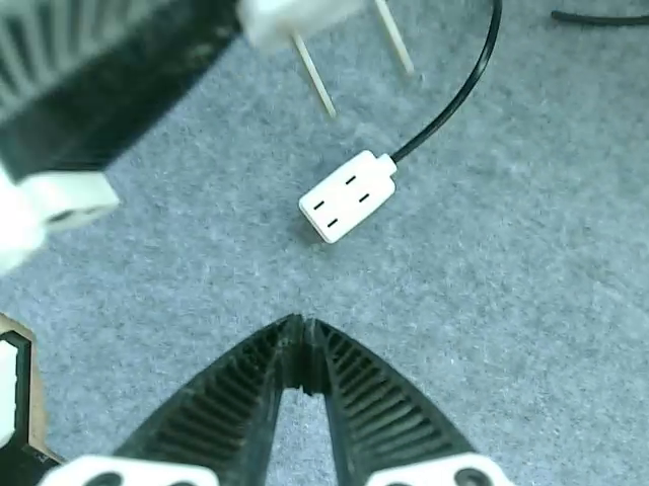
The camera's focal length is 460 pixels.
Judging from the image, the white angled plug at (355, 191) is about 2 in long.
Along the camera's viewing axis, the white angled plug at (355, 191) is 10 in out.
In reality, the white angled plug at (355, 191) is 1 in wide.
